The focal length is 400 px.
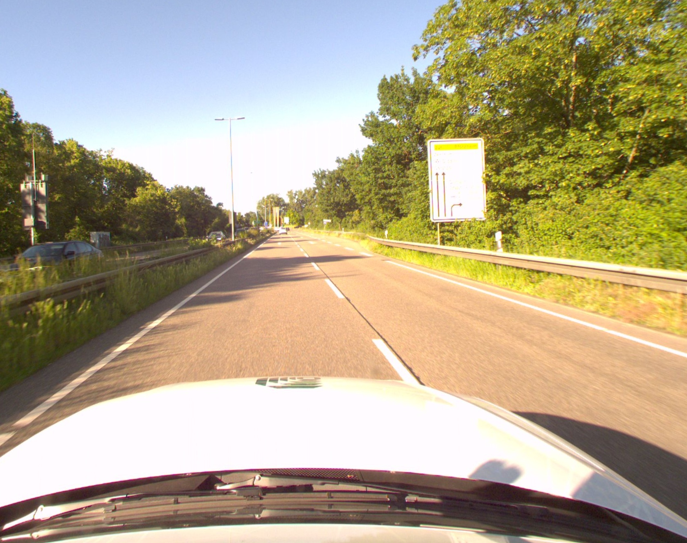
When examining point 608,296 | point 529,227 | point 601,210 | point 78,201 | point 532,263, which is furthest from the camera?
point 78,201

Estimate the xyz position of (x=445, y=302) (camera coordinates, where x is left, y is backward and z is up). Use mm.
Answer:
(-1873, -8137, -552)

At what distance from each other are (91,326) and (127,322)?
60 cm

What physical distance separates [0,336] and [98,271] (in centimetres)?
391

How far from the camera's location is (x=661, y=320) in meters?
6.50

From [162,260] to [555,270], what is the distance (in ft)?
32.7

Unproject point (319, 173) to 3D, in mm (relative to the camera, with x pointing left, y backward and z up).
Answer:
(4446, -67030, 16568)

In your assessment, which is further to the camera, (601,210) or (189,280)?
(601,210)

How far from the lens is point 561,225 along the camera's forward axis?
13.6 m

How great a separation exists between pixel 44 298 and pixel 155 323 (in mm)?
1656

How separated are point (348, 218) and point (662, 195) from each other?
58435 millimetres

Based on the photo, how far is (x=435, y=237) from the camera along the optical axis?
18822mm

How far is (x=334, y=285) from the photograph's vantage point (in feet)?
34.3

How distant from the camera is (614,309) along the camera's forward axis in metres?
6.83

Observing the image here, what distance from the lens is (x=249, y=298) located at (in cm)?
847

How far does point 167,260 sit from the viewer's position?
12.0 m

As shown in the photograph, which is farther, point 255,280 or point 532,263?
point 255,280

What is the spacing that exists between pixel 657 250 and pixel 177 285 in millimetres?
10263

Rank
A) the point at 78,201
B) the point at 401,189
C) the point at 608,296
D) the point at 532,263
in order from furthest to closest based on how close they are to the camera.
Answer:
the point at 78,201 > the point at 401,189 > the point at 532,263 > the point at 608,296

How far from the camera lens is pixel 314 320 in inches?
259

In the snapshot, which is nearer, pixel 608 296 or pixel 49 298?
pixel 49 298

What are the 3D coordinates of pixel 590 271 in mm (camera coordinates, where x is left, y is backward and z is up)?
(-4363, -8027, 67)

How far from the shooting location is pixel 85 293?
6874mm
